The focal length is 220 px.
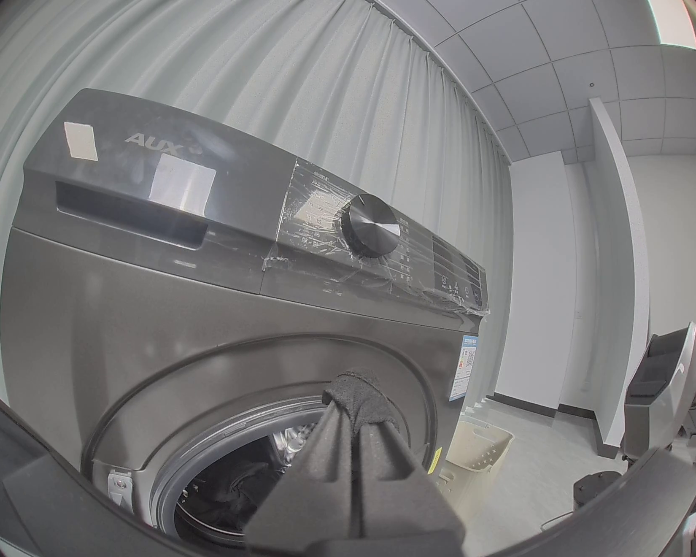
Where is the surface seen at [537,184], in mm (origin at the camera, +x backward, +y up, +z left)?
(-2008, 1157, -2299)

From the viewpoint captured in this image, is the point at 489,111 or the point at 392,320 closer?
the point at 392,320

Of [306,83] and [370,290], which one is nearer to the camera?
[370,290]

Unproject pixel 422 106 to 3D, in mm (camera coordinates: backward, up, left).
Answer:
(-1175, 1132, -485)

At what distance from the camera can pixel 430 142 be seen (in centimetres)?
119.6

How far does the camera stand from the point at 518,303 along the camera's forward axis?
1980 mm

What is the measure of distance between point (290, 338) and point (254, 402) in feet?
0.20

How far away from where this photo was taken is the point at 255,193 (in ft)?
0.47

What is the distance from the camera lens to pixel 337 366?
0.640ft

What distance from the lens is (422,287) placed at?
237 millimetres

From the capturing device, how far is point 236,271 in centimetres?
14.0

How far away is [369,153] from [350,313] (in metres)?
0.93

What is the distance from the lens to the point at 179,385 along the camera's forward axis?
122 mm

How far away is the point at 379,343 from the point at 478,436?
0.90 meters

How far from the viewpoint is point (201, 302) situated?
128 millimetres

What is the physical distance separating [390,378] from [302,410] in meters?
0.11

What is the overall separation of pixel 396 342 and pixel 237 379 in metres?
0.16

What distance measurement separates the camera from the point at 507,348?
6.379 feet

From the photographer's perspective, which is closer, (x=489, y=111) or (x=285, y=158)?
(x=285, y=158)

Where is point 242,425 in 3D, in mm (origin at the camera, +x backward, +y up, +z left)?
(-144, -117, 85)

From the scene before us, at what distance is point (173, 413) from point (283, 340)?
0.10 m

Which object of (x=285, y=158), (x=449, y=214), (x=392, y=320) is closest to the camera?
(x=285, y=158)

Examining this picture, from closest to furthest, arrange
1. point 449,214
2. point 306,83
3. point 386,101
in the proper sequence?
point 306,83
point 386,101
point 449,214
